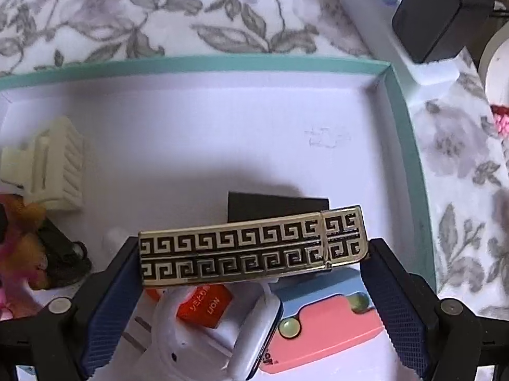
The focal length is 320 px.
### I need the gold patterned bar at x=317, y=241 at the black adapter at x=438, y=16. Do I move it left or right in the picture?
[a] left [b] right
b

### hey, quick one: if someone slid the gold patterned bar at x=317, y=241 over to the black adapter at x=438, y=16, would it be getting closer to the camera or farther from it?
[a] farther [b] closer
a

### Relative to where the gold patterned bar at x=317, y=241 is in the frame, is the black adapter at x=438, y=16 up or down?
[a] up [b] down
a

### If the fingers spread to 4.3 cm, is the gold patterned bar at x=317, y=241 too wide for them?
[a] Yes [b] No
b

